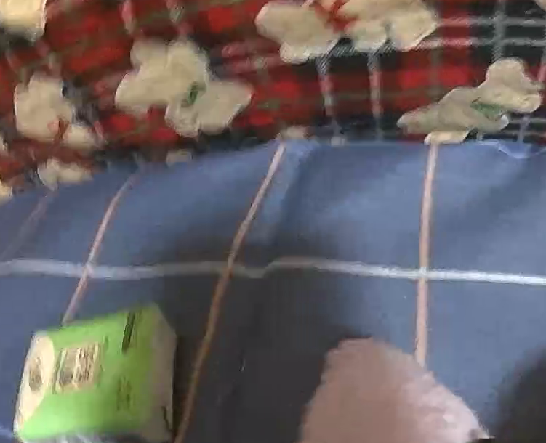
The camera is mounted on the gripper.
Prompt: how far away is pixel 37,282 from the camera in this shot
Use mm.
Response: The depth is 240 millimetres.

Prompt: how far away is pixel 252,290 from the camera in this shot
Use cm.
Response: The camera is 19.3 centimetres from pixel 252,290.

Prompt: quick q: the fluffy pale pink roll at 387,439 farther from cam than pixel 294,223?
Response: no

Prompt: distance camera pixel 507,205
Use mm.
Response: Pixel 507,205 sits about 195 millimetres away.

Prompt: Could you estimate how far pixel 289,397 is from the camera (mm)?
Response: I'd estimate 152 millimetres.

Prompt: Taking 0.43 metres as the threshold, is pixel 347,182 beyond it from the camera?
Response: no

